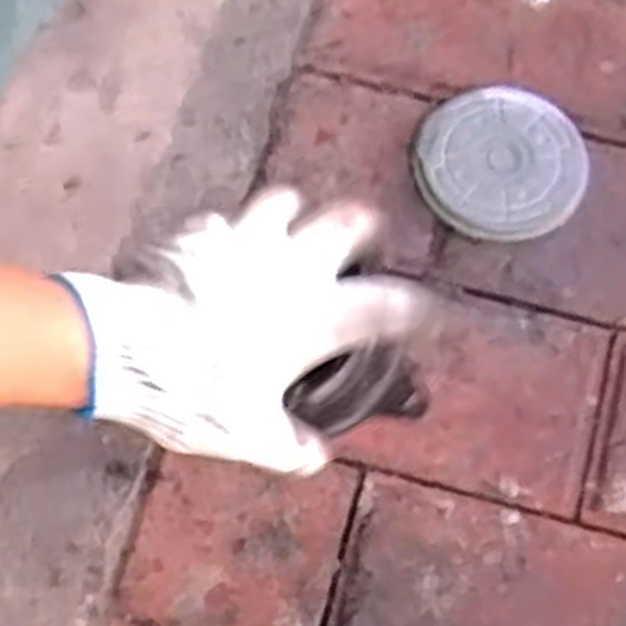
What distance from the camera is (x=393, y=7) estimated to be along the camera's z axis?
700 mm

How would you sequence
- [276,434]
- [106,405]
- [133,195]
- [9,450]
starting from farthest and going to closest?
[133,195]
[9,450]
[276,434]
[106,405]

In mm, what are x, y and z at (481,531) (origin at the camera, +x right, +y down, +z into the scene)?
(90, 117, 559)

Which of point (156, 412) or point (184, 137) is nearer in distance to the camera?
point (156, 412)

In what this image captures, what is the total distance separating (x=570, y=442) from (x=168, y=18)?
0.365 m

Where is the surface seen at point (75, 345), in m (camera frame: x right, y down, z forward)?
(-0.094, 0.013, 0.408)

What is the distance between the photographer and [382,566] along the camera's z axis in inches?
21.52

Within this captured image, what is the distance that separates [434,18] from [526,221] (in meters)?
0.159

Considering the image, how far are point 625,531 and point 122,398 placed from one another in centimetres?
29.6

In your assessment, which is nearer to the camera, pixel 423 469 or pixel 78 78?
pixel 423 469

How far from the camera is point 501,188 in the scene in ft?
2.069

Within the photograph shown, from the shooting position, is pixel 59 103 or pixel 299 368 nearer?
pixel 299 368

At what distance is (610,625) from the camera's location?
1.759 ft

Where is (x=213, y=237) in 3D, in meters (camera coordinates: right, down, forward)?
(-0.045, -0.034, 0.478)

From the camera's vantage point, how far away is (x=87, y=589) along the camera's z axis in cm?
53.4

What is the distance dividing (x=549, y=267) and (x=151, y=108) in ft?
0.846

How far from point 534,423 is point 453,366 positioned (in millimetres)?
55

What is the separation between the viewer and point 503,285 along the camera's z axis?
2.040 ft

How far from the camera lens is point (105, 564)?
0.540 metres

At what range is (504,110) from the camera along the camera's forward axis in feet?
2.135

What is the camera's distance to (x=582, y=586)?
1.790 feet

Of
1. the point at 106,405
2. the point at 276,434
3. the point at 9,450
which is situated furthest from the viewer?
the point at 9,450

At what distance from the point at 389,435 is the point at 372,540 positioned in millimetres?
59
